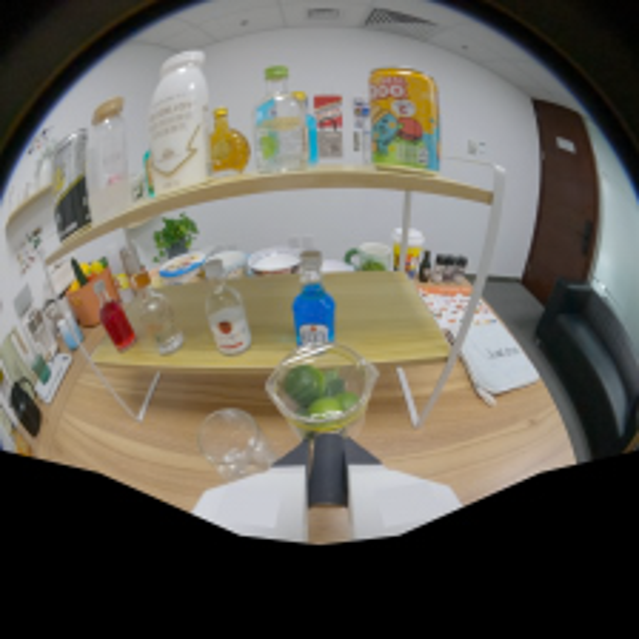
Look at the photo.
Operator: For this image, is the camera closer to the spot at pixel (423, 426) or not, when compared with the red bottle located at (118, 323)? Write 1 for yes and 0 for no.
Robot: 0
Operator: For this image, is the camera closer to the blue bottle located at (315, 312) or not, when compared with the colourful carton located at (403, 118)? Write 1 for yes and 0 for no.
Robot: 0
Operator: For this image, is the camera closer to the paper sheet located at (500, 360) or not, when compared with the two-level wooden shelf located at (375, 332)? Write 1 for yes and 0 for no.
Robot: 0
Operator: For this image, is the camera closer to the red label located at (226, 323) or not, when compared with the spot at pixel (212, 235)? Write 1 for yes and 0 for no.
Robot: 1
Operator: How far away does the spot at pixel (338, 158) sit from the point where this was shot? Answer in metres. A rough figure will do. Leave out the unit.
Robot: 1.58
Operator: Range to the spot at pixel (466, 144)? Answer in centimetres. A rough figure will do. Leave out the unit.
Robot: 143
